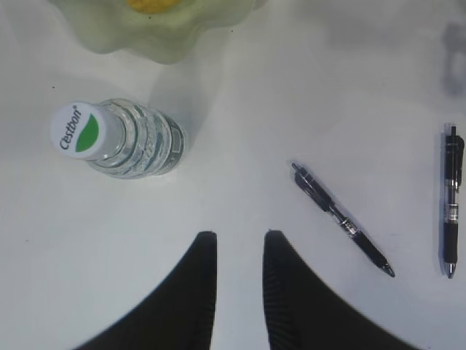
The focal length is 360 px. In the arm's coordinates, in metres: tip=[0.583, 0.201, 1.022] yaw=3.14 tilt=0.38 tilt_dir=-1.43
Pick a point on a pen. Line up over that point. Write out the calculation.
Pen: at (306, 182)
Going straight down, the gripper lands at: (250, 195)
Gap right in the picture ≈ 0.057 m
Gap up in the picture ≈ 0.014 m
Picture right, in the arm's axes = (cos(yaw), sin(yaw)) = (cos(3.14), sin(3.14)) = (-1.000, 0.002)
Picture up, in the arm's axes = (-sin(yaw), cos(yaw)) = (-0.002, -1.000)
Move = gap right * picture right + gap up * picture up = 0.057 * (-1.000, 0.002) + 0.014 * (-0.002, -1.000) = (-0.057, -0.014) m
Goal = tip + move = (0.583, 0.201) + (-0.057, -0.014) = (0.526, 0.187) m
Length of the move = sqrt((-0.057)^2 + (-0.014)^2) = 0.059 m
Lined up already (within 0.02 m)? 0.059 >= 0.02, so no
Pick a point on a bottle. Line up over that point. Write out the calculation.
Bottle: at (125, 140)
Going straight down, the gripper lands at: (250, 195)
Gap right in the picture ≈ -0.073 m
Gap up in the picture ≈ 0.046 m
Picture right, in the arm's axes = (cos(yaw), sin(yaw)) = (cos(3.14), sin(3.14)) = (-1.000, 0.002)
Picture up, in the arm's axes = (-sin(yaw), cos(yaw)) = (-0.002, -1.000)
Move = gap right * picture right + gap up * picture up = -0.073 * (-1.000, 0.002) + 0.046 * (-0.002, -1.000) = (0.073, -0.046) m
Goal = tip + move = (0.583, 0.201) + (0.073, -0.046) = (0.656, 0.155) m
Length of the move = sqrt(0.073^2 + (-0.046)^2) = 0.086 m
Lined up already (within 0.02 m)? 0.086 >= 0.02, so no
